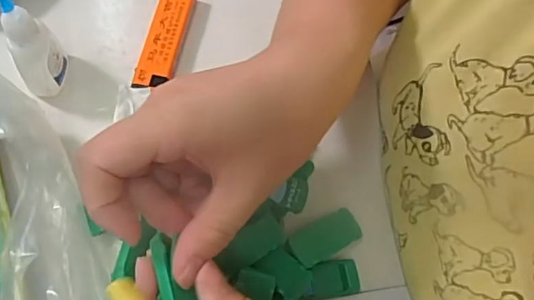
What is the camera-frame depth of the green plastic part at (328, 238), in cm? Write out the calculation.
Edge pixels: (293, 256), (355, 219)
True span across the line of sight ≈ 4.1 cm
Span in the image = √((355 − 293)² + (256 − 219)²) = 72 px
Focal length ≈ 510 px
Depth = focal length × true span / span in the image = 510 × 4.1 / 72 = 29.0 cm
